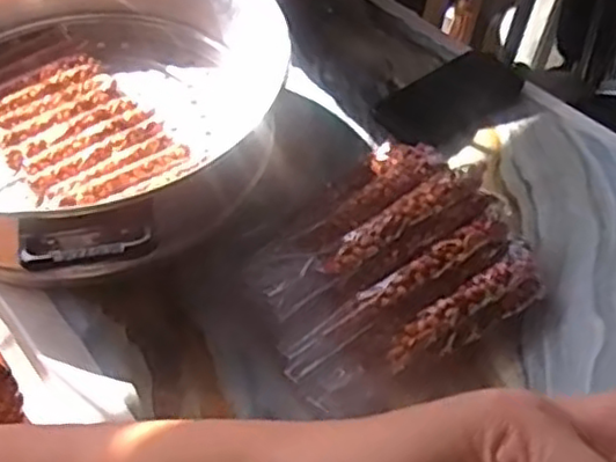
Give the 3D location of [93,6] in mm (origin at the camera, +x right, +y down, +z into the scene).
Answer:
(-248, -258, 823)

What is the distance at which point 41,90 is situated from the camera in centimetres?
74.8

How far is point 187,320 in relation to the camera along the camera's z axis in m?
0.612

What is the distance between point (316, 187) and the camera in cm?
73.4

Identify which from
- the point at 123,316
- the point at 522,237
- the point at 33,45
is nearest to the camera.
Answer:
the point at 123,316

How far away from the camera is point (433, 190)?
653mm

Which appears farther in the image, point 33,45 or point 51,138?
point 33,45

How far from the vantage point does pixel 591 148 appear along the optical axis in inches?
31.02

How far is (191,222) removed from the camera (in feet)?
2.015

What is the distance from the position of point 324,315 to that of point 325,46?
385mm

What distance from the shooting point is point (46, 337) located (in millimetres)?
599

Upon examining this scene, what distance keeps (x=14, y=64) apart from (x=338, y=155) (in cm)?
37.1

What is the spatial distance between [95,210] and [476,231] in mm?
318

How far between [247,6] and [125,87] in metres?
0.158

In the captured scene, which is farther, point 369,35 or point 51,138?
point 369,35

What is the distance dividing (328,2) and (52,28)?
32.5 cm

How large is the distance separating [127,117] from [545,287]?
1.380 ft

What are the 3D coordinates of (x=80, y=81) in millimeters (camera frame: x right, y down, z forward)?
(-243, -159, 763)

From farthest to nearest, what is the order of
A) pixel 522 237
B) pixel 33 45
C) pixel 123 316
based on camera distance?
pixel 33 45 → pixel 522 237 → pixel 123 316

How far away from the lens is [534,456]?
0.677 ft

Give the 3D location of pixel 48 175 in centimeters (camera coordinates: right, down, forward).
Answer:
(-24.5, -5.2, 67.3)

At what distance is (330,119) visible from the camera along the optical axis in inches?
31.20
